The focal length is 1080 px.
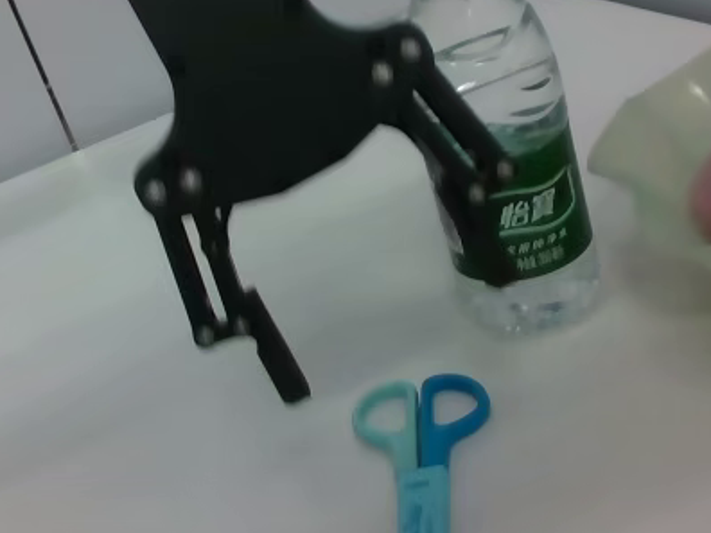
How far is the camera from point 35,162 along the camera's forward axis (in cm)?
85.0

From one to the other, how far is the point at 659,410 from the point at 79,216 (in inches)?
17.32

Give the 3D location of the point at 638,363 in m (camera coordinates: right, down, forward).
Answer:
(0.108, 0.037, 0.429)

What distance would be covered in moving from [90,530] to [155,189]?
0.183 meters

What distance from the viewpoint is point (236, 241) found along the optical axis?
0.620 m

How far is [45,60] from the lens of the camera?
81.9 centimetres

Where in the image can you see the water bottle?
(509,142)

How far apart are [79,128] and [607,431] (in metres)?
0.574

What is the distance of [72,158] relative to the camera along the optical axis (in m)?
0.830

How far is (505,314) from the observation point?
45.7cm

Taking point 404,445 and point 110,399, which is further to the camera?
point 110,399

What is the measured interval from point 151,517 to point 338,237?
0.209 metres

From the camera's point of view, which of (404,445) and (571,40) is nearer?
(404,445)

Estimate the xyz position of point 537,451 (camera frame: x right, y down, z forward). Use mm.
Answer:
(65, 66, 401)

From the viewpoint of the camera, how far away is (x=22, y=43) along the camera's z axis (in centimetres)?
80.7

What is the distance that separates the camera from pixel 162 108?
0.874m

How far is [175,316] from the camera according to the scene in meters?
0.560

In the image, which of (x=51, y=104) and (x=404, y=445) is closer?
(x=404, y=445)
